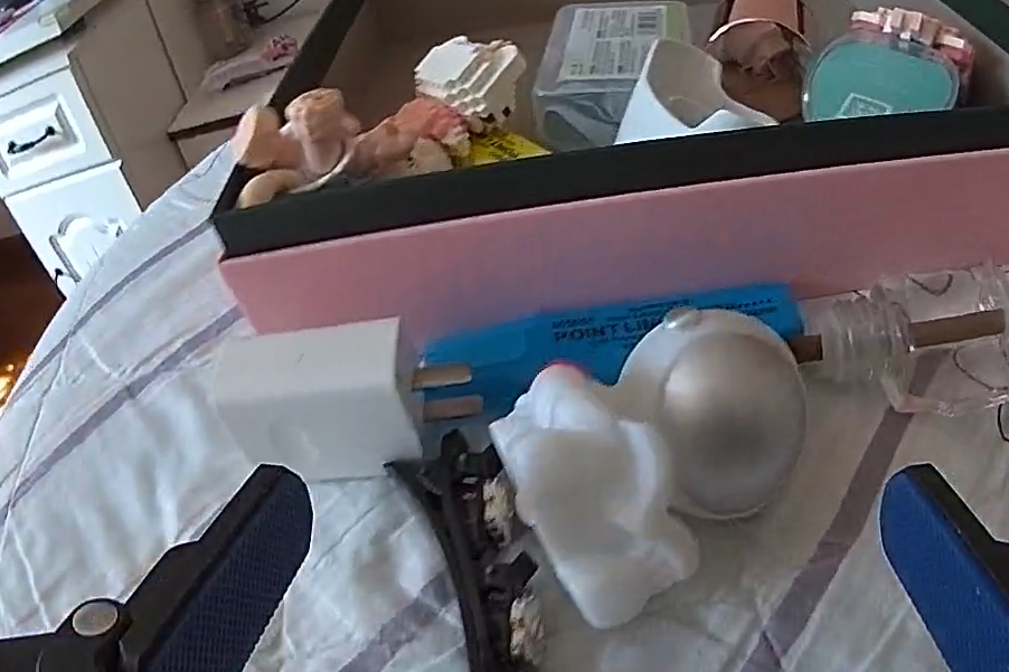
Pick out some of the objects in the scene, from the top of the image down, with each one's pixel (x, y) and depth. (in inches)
- clear plastic container: [591, 67], 9.6 in
- doll figurine: [317, 135], 6.8 in
- white power adapter: [329, 404], 5.8 in
- silver ball: [732, 414], 5.2 in
- white plastic figurine: [595, 485], 4.6 in

